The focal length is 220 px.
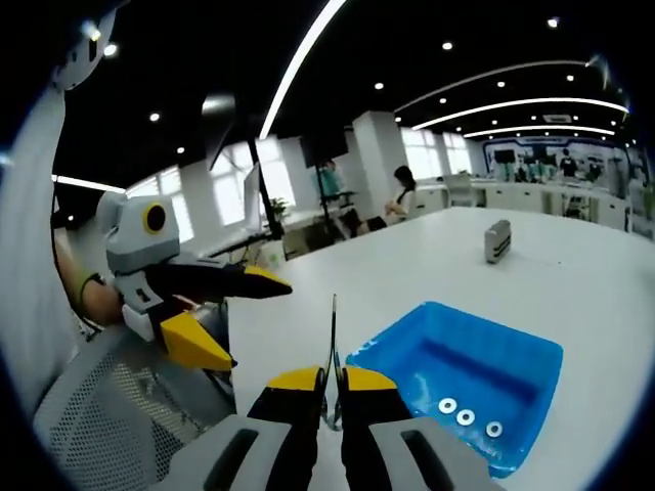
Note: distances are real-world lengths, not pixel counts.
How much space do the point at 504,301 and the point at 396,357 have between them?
7.85 inches

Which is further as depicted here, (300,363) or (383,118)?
(383,118)

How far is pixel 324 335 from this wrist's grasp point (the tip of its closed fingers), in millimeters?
178

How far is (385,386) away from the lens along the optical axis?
0.08 meters

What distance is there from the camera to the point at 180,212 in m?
3.35

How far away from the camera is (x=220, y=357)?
0.09 metres

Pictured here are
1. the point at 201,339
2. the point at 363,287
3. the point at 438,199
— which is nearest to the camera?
the point at 201,339

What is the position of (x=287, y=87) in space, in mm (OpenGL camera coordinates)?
(-523, 2120, -1954)

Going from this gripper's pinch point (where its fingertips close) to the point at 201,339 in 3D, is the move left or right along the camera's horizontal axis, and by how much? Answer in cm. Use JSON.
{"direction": "left", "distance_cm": 7.5}

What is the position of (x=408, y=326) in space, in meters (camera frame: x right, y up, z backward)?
(0.081, -0.067, -0.206)

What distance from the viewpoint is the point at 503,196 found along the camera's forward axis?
72.36 inches

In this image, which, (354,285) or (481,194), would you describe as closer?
(354,285)

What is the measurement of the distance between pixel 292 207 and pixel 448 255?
13.444 feet

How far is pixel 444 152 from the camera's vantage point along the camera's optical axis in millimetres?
5123

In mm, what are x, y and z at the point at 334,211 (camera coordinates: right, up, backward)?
(40, 508, -2130)

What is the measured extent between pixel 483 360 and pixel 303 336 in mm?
242

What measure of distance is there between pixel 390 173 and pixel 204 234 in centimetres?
372.8

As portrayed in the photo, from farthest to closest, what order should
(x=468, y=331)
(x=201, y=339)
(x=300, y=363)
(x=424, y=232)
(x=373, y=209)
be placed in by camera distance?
1. (x=373, y=209)
2. (x=424, y=232)
3. (x=300, y=363)
4. (x=468, y=331)
5. (x=201, y=339)

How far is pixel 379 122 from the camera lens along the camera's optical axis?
11.221ft

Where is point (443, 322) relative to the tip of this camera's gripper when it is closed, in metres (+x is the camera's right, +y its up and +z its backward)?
(0.117, -0.003, -0.075)

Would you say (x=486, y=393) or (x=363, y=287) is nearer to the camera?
(x=486, y=393)

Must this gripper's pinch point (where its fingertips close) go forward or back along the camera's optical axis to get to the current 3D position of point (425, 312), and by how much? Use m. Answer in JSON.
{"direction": "forward", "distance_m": 0.088}

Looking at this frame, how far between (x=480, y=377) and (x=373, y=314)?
19.0 cm

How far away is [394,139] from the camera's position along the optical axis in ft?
11.85

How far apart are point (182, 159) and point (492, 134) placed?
800.7 centimetres

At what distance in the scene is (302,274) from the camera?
561 millimetres

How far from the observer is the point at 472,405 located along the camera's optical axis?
0.415ft
